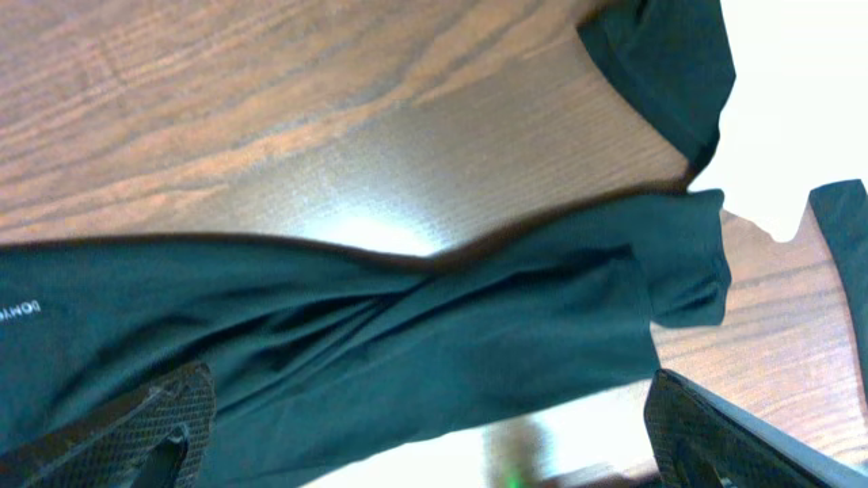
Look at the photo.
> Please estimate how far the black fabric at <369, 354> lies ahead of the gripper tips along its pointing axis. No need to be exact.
193 mm
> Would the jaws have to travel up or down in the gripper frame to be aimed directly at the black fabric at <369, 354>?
down
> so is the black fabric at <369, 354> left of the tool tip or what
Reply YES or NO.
YES
